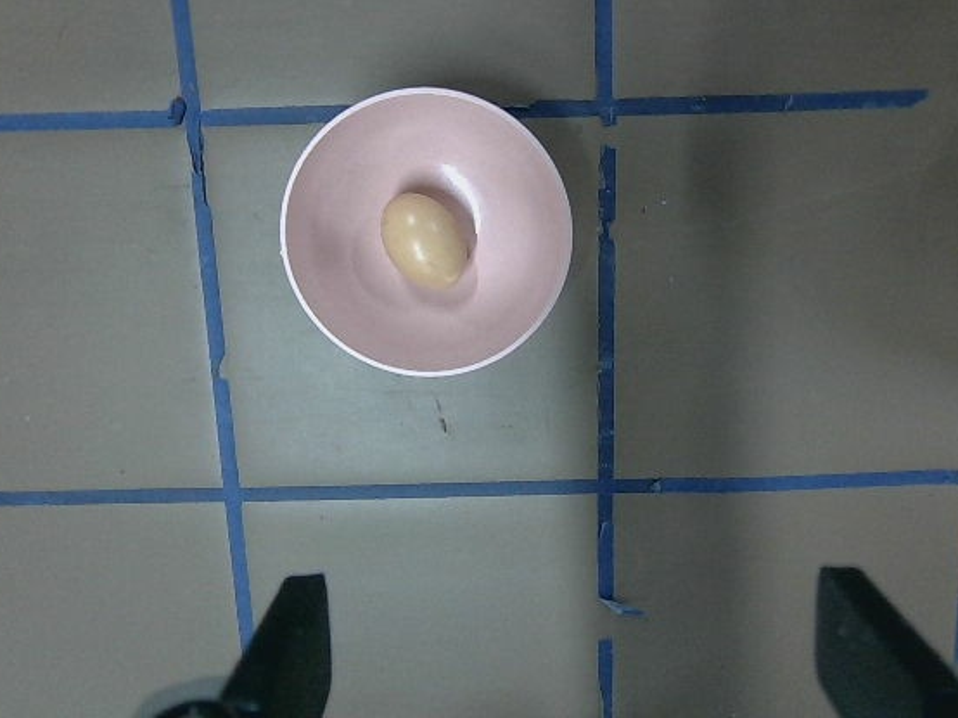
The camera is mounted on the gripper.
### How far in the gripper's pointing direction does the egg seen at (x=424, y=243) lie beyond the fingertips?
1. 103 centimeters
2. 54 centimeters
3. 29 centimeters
3. 29 centimeters

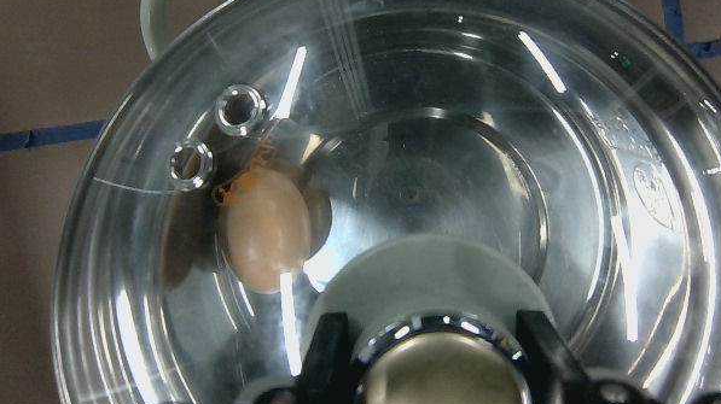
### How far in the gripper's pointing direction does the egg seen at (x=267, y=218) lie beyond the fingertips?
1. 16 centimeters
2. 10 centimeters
2. 10 centimeters

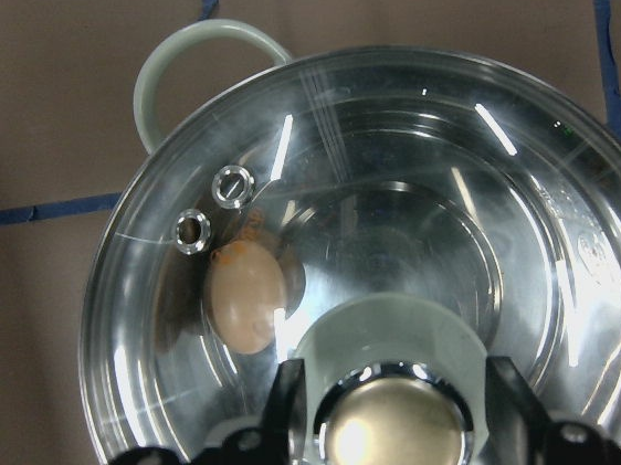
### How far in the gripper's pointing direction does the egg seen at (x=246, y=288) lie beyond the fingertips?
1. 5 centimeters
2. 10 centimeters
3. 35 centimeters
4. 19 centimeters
2. 10 centimeters

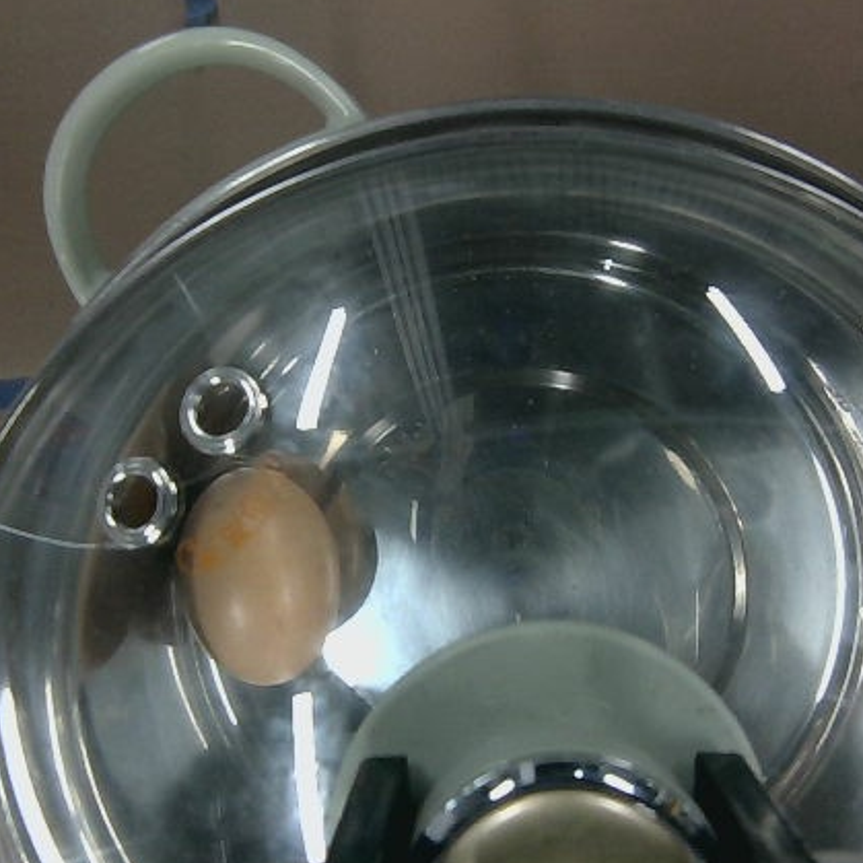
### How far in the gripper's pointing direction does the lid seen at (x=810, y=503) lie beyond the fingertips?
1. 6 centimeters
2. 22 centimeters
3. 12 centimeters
3. 12 centimeters

